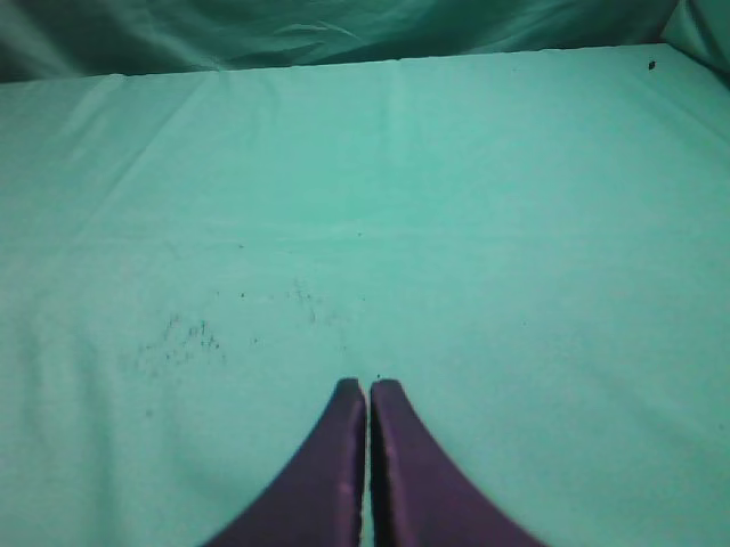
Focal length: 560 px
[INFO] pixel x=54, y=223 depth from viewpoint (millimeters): 456
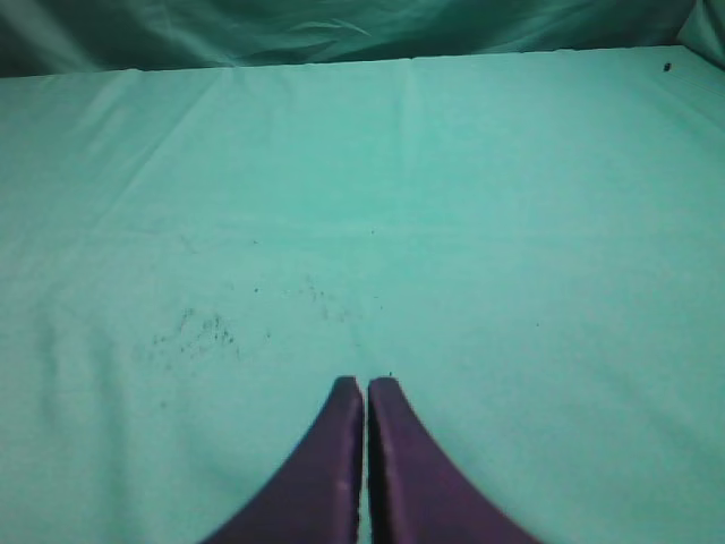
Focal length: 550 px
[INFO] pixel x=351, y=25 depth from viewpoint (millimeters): 673
